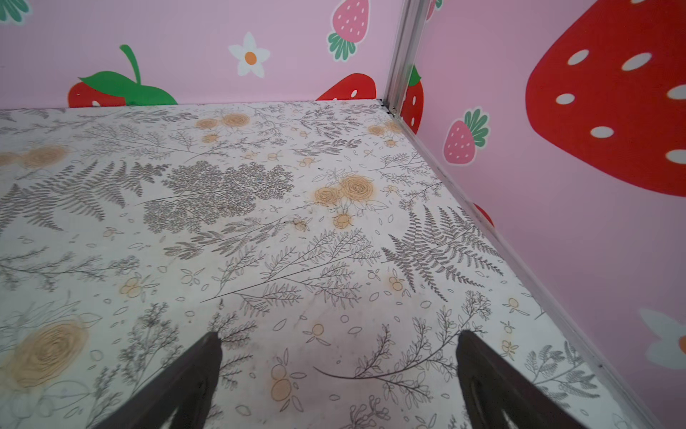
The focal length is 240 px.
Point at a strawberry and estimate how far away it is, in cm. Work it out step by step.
Pixel: (351, 15)
Edge pixels: (332, 26), (365, 33)
Size in the image = sqrt((365 - 332)^2 + (33 - 26)^2) = 34 px
Physical size: about 5.9 cm
Depth = focal length * physical size / size in the image = 240 * 5.9 / 34 = 41.6 cm
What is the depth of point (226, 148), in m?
0.322
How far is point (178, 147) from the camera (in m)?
0.312
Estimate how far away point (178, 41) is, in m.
0.356
